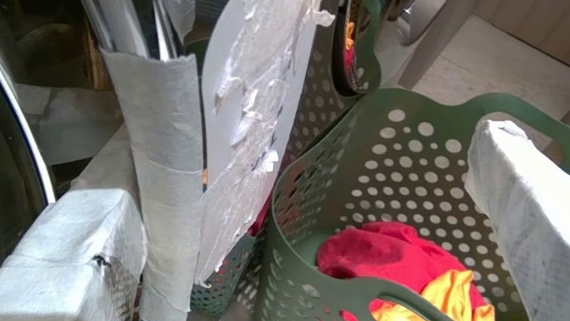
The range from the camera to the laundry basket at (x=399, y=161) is 23.6 in.
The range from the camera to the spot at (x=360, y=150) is 24.1 in.
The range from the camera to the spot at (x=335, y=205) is 26.2 in.
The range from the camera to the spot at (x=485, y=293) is 23.5 in.
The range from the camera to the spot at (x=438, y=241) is 24.6 in.
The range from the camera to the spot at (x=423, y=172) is 23.3 in.
